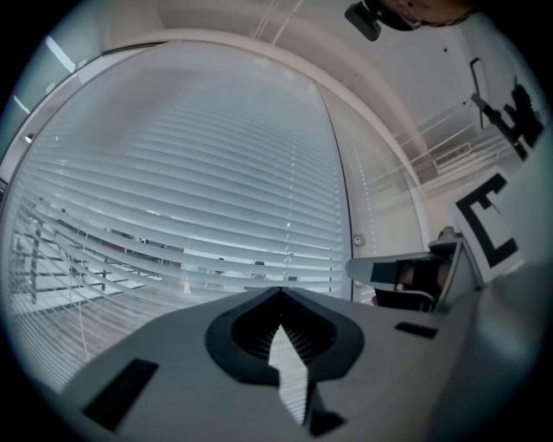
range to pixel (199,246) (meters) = 0.188
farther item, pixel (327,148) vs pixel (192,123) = pixel (327,148)
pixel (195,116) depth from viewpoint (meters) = 0.233
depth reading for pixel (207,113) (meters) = 0.249
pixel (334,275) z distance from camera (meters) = 0.283
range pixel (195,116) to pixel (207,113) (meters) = 0.032
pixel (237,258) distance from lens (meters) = 0.209
